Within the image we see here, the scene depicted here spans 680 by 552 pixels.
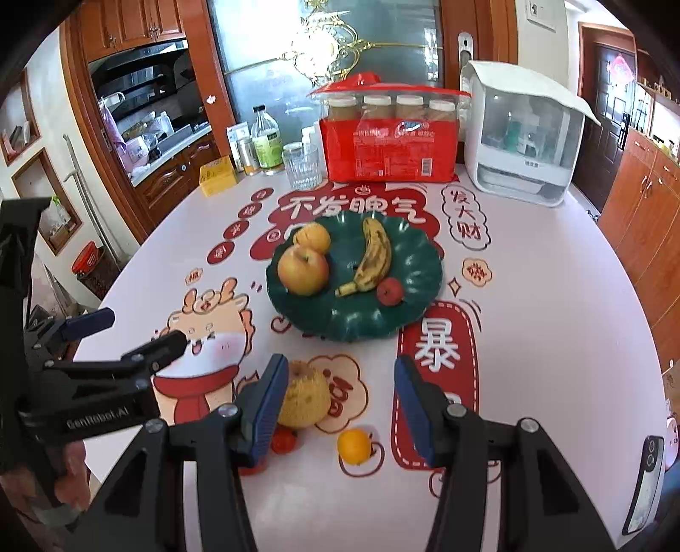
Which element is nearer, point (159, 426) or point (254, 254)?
point (159, 426)

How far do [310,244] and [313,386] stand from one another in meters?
0.201

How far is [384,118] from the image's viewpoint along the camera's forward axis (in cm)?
41.2

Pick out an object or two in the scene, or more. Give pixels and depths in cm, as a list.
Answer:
- apple (303, 270): 30.8 cm
- bench (553, 297): 29.8 cm
- banana (374, 256): 32.9 cm
- printed tablecloth (531, 297): 30.4 cm
- rough yellow pear (304, 399): 20.9 cm
- green plate (353, 319): 31.1 cm

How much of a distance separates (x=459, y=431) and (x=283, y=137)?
0.771 metres

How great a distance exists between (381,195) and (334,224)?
15.4 cm

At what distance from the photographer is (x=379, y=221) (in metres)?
0.402

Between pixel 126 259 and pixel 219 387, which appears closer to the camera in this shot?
pixel 219 387

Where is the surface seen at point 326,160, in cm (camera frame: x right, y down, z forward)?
(-3.2, -28.7, 51.5)

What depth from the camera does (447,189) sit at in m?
0.498

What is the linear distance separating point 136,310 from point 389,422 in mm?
464

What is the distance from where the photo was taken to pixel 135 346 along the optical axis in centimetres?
32.6

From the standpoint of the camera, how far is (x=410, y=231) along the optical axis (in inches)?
14.87

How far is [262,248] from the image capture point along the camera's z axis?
1.413 feet

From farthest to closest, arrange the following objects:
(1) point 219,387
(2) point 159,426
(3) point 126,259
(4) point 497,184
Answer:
(3) point 126,259
(4) point 497,184
(1) point 219,387
(2) point 159,426

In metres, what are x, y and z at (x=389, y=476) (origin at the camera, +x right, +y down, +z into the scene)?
(0.046, 0.177, 0.200)

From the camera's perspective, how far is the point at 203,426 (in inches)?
2.63

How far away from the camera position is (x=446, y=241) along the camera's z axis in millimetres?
393
